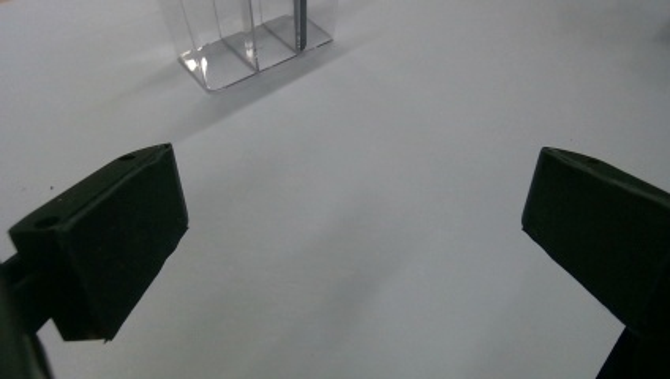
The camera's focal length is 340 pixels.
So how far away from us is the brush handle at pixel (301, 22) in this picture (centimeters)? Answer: 26.9 cm
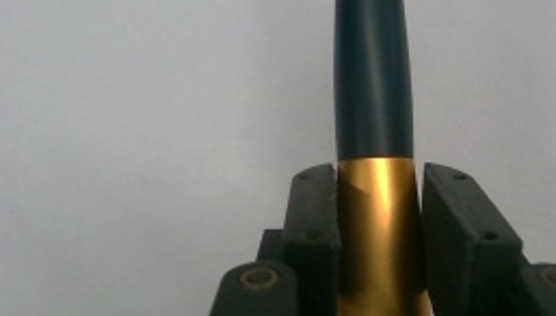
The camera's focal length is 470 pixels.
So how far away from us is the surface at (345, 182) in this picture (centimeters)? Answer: 9.3 cm
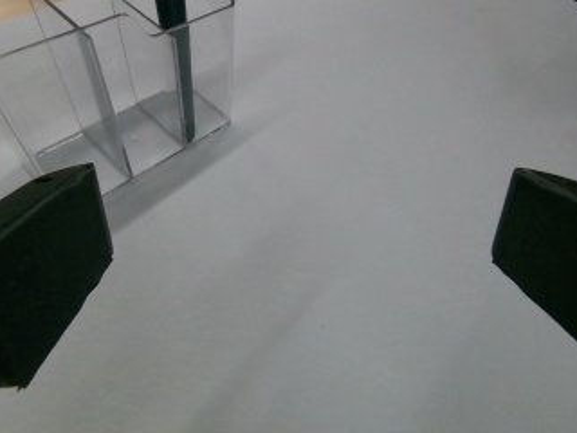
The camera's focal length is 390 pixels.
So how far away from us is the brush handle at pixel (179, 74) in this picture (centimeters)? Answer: 21.1 cm
